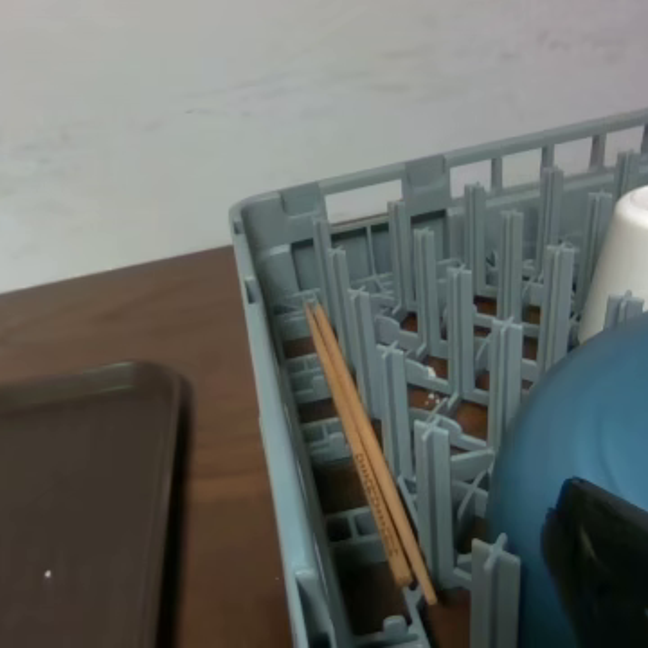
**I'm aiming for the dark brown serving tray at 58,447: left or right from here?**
It's left for the dark brown serving tray at 58,447.

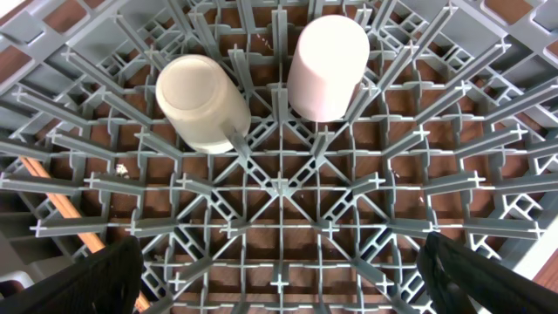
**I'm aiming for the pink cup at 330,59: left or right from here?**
It's right for the pink cup at 330,59.

